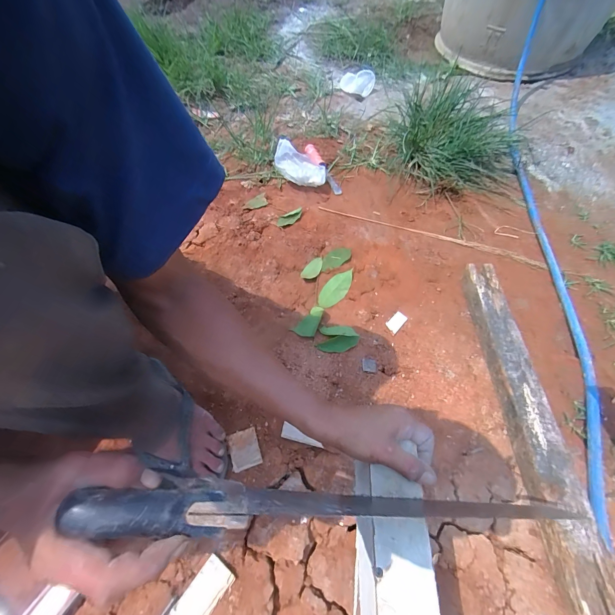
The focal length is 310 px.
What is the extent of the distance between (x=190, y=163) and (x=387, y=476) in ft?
1.209

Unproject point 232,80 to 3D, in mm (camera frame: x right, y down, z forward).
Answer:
(-270, -819, 1125)

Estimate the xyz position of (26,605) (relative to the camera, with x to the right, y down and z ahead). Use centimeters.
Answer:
(-36.9, 39.1, 41.0)

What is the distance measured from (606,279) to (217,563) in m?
0.992

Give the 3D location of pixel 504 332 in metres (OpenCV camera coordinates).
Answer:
(0.373, 0.048, 0.591)

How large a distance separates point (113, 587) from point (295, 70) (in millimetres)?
1488

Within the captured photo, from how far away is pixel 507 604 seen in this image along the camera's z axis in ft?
1.400

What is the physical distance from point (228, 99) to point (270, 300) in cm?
90.3

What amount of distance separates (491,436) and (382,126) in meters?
0.922

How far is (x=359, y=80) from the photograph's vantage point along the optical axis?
1.129 metres

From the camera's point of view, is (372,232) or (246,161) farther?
(246,161)

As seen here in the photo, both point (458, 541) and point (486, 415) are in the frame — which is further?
point (486, 415)

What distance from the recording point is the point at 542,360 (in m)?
0.623

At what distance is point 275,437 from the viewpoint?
53.0cm

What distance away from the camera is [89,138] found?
178 mm

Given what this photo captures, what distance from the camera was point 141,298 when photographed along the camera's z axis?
31.5 centimetres

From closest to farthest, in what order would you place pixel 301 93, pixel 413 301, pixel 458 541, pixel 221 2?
pixel 458 541 < pixel 413 301 < pixel 301 93 < pixel 221 2

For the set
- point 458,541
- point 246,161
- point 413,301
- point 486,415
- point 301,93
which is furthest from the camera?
point 301,93

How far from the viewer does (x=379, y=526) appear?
324 mm

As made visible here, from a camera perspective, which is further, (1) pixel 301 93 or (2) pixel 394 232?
(1) pixel 301 93

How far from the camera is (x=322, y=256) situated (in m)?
0.742

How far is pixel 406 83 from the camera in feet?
3.871

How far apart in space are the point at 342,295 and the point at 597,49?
1547mm
